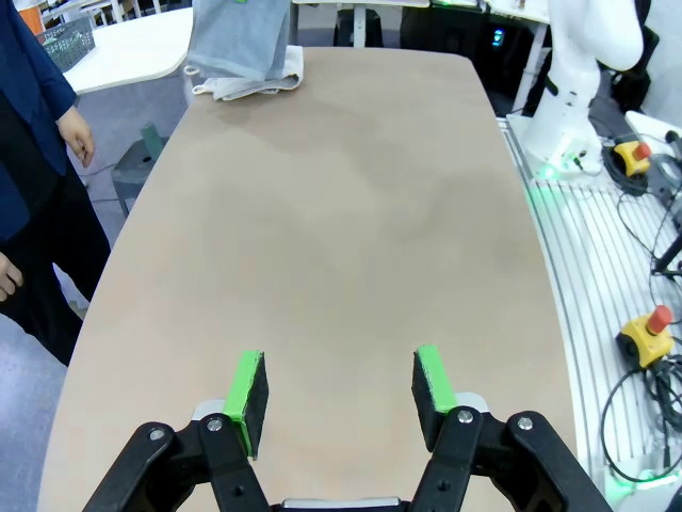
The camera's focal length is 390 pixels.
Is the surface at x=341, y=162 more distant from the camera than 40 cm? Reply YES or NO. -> YES.
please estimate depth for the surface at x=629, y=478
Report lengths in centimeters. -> The surface at x=629, y=478 sits about 38.2 cm away.
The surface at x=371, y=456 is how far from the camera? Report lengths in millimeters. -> I'd estimate 343 mm.
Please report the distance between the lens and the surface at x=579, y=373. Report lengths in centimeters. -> I'd estimate 51.3 cm.
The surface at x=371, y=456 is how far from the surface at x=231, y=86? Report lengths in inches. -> The distance is about 27.4 in.
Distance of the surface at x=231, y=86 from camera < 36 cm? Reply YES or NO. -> NO.
